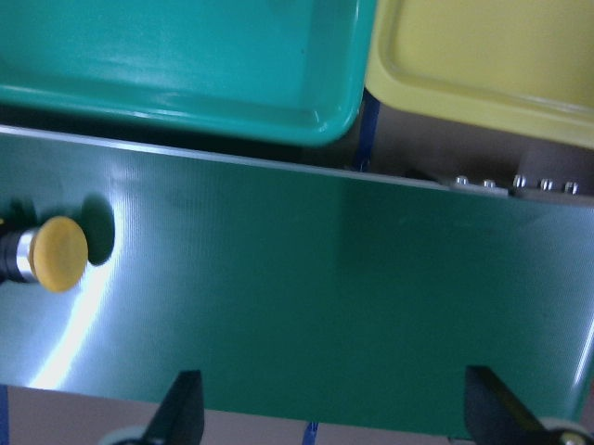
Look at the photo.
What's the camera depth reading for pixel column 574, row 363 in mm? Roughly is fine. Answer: Approximately 247mm.
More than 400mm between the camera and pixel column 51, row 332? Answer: no
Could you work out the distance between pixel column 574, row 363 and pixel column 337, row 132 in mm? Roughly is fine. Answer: About 191mm, straight-line.
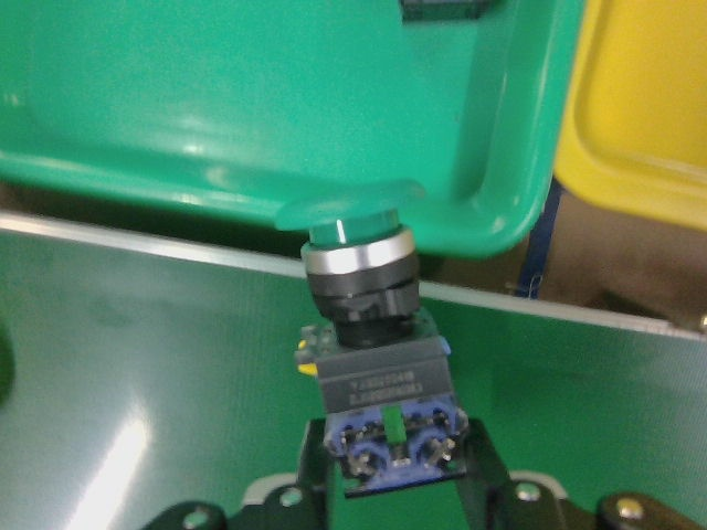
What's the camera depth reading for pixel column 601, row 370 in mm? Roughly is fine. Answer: Approximately 173mm.
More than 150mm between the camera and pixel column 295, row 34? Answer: yes
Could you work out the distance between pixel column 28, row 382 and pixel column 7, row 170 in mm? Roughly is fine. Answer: About 92mm, straight-line.
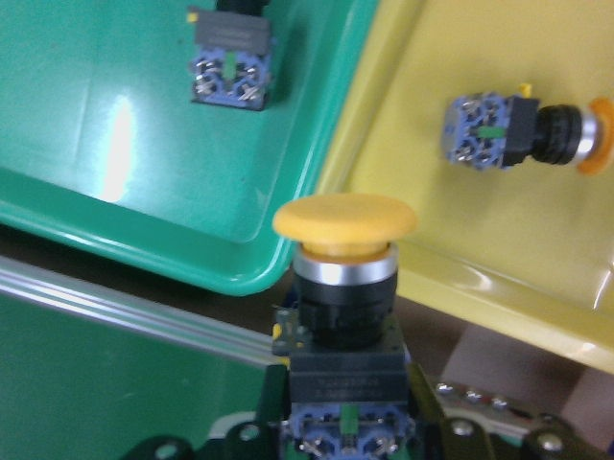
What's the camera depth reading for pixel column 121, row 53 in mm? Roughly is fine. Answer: Approximately 225mm.
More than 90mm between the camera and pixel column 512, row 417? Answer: yes
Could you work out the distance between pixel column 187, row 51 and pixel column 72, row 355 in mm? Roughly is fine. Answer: About 154mm, straight-line.
